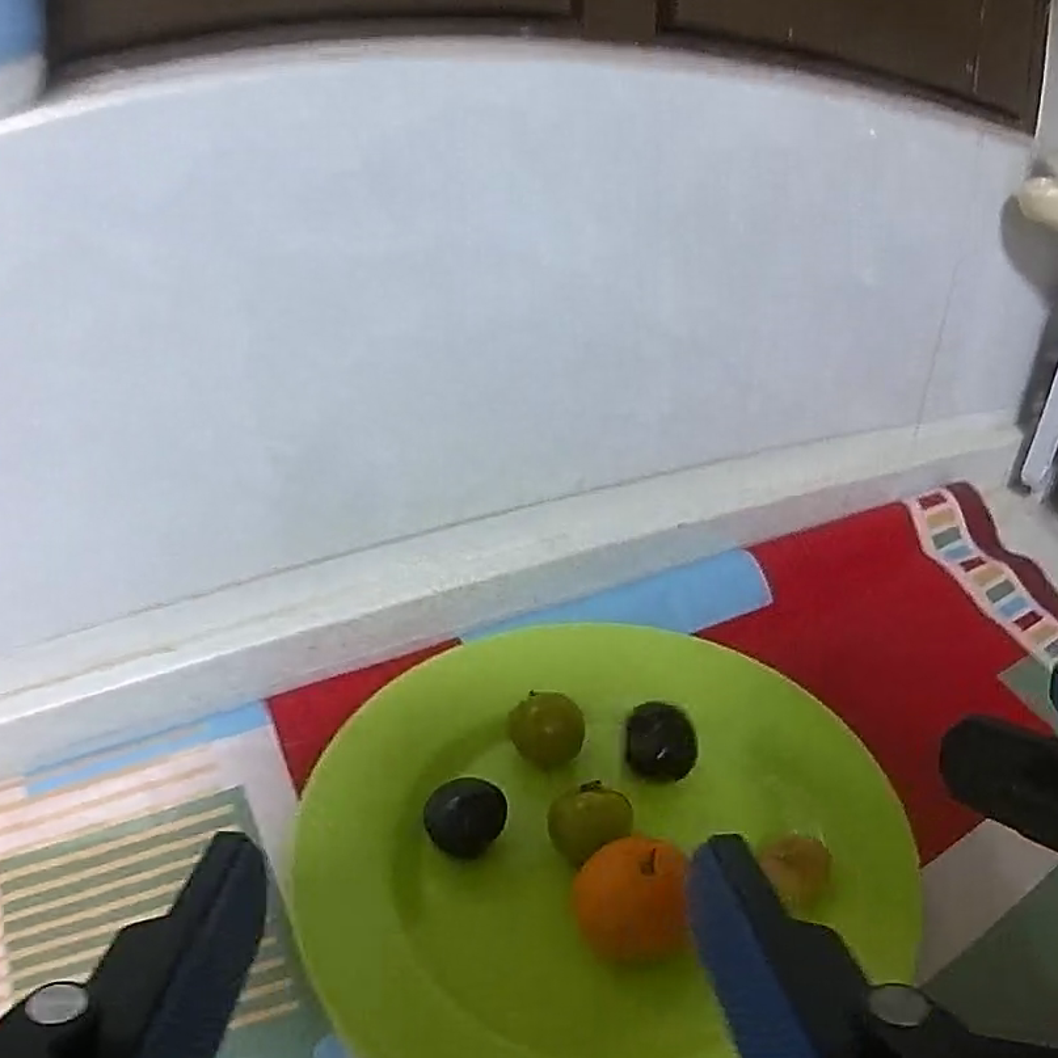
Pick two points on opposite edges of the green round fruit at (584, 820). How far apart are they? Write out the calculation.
Real size ~ 2.8 cm
Edges: (553, 842), (623, 794)
Size in pixels = sqrt((623 - 553)**2 + (842 - 794)**2) = 85 px
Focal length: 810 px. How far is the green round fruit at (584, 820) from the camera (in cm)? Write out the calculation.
Distance from the camera = focal length * real size / size in pixels = 810 * 2.8 / 85 = 26.7 cm
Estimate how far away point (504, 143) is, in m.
0.229
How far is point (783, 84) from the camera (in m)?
0.251
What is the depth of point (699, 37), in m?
0.283
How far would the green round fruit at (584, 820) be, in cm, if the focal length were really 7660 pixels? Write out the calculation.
Distance from the camera = focal length * real size / size in pixels = 7660 * 2.8 / 85 = 252.3 cm
